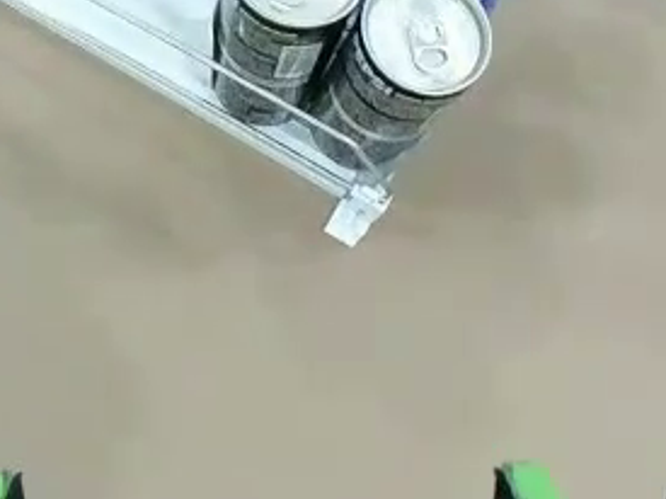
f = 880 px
The point at [337, 304] has a depth from the camera of 16.8 inches.
Looking through the camera, the point at [454, 444] is about 16.8 inches away.
The picture puts the point at [163, 417] at a depth of 15.7 inches.
As far as I can tell, the point at [175, 100] is 16.8 inches from the camera.
